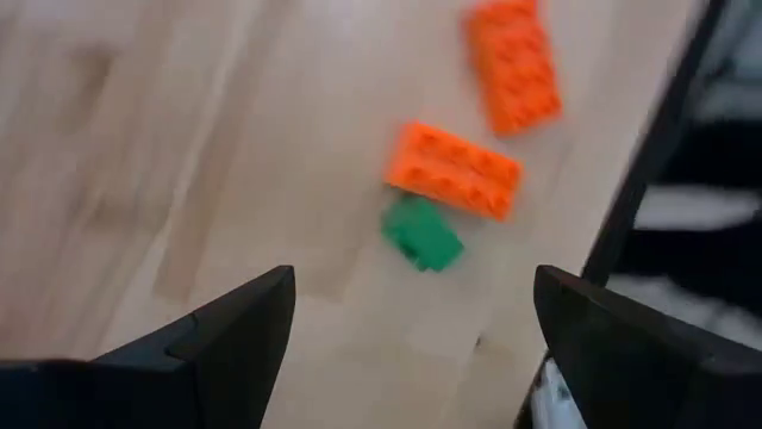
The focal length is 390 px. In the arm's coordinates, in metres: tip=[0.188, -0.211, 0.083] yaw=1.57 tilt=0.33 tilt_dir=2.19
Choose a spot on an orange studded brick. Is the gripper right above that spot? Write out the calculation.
Orange studded brick: pixel (443, 167)
Where the gripper would land: (354, 227)
Offset right in the picture ≈ 0.037 m
Offset up in the picture ≈ 0.031 m
Picture right, in the arm's axes = (cos(yaw), sin(yaw)) = (cos(1.57), sin(1.57)) = (0.001, 1.000)
Picture up, in the arm's axes = (-sin(yaw), cos(yaw)) = (-1.000, 0.001)
Move = offset right × picture right + offset up × picture up = 0.037 × (0.001, 1.000) + 0.031 × (-1.000, 0.001) = (-0.031, 0.037) m
Goal = tip + move = (0.188, -0.211) + (-0.031, 0.037) = (0.157, -0.174) m
Length of the move = √((-0.031)² + 0.037²) = 0.048 m
Lined up (within 0.02 m)? 0.048 ≥ 0.02, so no
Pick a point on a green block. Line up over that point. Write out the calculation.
Green block: pixel (417, 228)
Where the gripper would land: (354, 227)
Offset right in the picture ≈ 0.026 m
Offset up in the picture ≈ 0.002 m
Picture right, in the arm's axes = (cos(yaw), sin(yaw)) = (cos(1.57), sin(1.57)) = (0.001, 1.000)
Picture up, in the arm's axes = (-sin(yaw), cos(yaw)) = (-1.000, 0.001)
Move = offset right × picture right + offset up × picture up = 0.026 × (0.001, 1.000) + 0.002 × (-1.000, 0.001) = (-0.002, 0.026) m
Goal = tip + move = (0.188, -0.211) + (-0.002, 0.026) = (0.186, -0.185) m
Length of the move = √((-0.002)² + 0.026²) = 0.026 m
Lined up before moving (within 0.02 m)? 0.026 ≥ 0.02, so no
